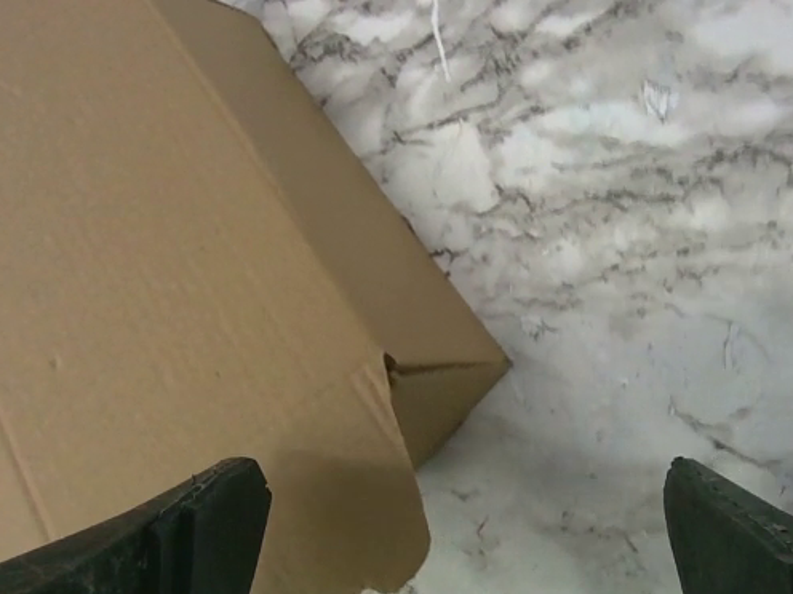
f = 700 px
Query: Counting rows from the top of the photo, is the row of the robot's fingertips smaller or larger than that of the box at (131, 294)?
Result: Larger
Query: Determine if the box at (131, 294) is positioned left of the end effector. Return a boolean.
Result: True
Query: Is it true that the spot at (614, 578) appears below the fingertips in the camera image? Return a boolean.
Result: True
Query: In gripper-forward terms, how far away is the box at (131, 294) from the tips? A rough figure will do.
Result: 6 cm
